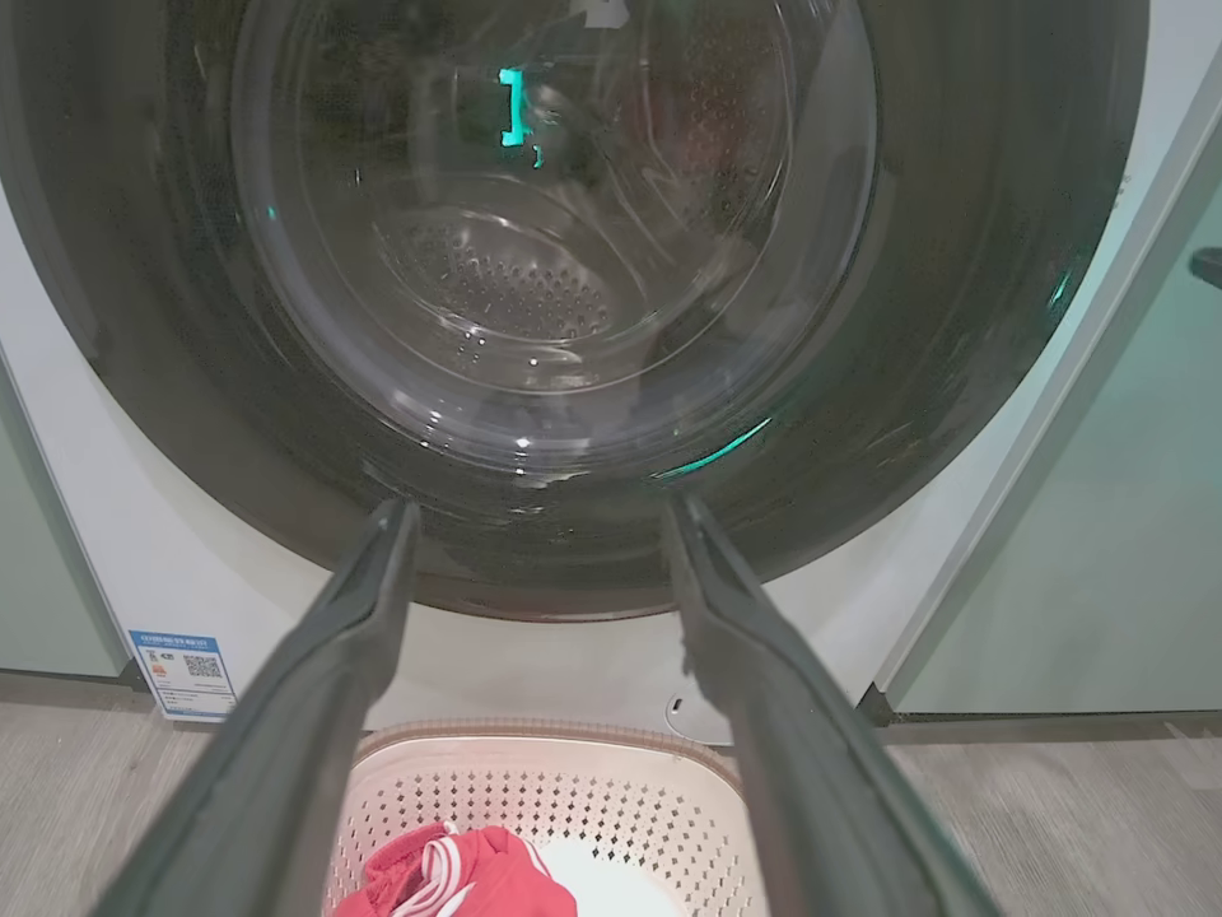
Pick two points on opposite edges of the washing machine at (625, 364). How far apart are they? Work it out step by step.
Actual span ≈ 54.7 cm
Endpoints: (8, 364), (1031, 364)
Apparent span = 1031 - 8 = 1023 px
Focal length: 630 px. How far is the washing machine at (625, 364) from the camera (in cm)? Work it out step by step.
Depth = focal length × actual span / apparent span = 630 × 54.7 / 1023 = 33.7 cm
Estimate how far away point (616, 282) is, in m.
0.361
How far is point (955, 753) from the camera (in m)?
0.622
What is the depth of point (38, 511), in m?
0.413
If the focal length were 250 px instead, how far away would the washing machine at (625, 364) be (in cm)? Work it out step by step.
Depth = focal length × actual span / apparent span = 250 × 54.7 / 1023 = 13.4 cm
